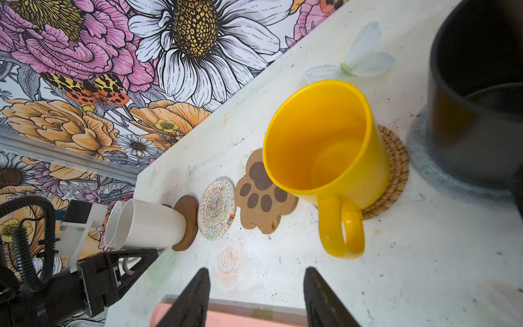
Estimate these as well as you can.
The side-to-side move that centers the gripper on the white mug at (150, 223) is 17.6 cm left.
The forward offset of the white mug at (150, 223) from the gripper's fingertips along the approach axis is 18.1 cm.
